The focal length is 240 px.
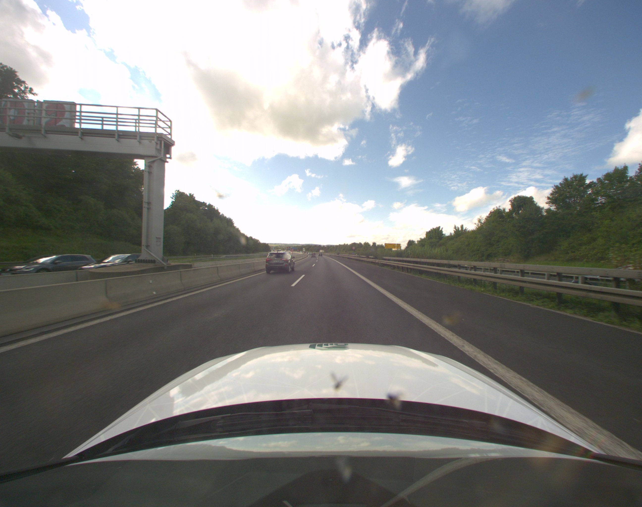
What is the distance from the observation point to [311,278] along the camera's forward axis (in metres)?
14.9

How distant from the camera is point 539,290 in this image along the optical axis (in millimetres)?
8529

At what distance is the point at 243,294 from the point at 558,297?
1015cm

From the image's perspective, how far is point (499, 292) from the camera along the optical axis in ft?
30.1

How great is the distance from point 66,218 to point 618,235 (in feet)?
260

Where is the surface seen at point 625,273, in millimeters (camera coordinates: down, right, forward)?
(468, 6659, 5336)

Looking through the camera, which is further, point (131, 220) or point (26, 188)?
point (131, 220)

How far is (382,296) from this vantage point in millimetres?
8451

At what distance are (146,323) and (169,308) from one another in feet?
5.28

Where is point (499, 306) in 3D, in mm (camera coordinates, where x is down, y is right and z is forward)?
(1507, 4889, 6761)

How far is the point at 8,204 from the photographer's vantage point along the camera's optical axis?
115 ft

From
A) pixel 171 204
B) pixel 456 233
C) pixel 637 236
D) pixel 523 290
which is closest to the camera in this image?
pixel 523 290

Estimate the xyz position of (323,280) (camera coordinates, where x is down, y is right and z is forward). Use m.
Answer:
(1.60, -0.10, 13.49)

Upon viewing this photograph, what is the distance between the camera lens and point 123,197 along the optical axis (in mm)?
59599

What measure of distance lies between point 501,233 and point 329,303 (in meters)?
50.0

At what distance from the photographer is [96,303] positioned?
21.5 feet

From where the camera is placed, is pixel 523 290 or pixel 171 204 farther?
pixel 171 204

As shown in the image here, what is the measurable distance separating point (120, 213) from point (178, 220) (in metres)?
17.2

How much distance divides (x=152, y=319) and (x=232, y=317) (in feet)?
6.11

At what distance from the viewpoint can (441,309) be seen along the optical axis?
21.1ft

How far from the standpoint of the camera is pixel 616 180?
28893 millimetres

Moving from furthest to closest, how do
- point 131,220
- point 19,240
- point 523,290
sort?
point 131,220
point 19,240
point 523,290

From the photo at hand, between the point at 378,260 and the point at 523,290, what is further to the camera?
the point at 378,260
